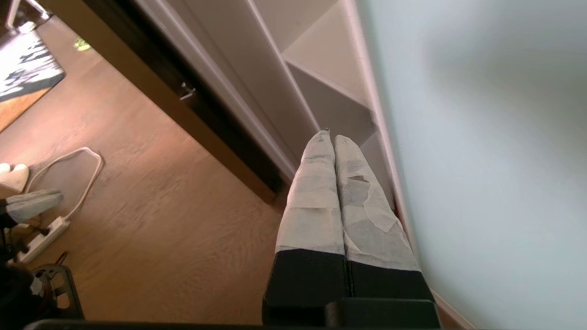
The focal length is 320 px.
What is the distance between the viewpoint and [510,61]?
0.140 m

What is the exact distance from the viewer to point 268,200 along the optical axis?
101.9 cm

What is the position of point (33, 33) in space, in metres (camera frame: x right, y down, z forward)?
(-2.500, -1.266, 3.099)

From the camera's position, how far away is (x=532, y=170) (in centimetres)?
18.2

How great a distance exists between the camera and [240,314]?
91.4cm

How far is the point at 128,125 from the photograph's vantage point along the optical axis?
63.48 inches

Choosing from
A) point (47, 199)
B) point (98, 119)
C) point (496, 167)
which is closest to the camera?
point (496, 167)

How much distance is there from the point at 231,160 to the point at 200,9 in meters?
0.422

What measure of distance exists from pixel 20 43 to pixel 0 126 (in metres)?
1.363

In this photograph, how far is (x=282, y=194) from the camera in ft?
3.418

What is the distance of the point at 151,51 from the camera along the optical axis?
63.6cm

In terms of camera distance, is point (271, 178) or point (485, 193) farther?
point (271, 178)

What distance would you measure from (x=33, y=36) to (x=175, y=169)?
294.3 centimetres

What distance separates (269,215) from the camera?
3.361 ft

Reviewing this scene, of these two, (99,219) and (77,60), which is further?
(77,60)

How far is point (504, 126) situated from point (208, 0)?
455 mm

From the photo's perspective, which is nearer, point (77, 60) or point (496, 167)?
point (496, 167)

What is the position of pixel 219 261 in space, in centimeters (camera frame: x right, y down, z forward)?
(-23.4, 30.2, 101.4)

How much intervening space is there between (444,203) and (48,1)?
591mm

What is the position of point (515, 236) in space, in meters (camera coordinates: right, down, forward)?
(0.181, 0.058, 0.255)

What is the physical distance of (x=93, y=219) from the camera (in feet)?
4.478

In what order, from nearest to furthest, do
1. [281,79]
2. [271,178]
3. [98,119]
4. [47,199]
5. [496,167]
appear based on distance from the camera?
[496,167] → [47,199] → [281,79] → [271,178] → [98,119]
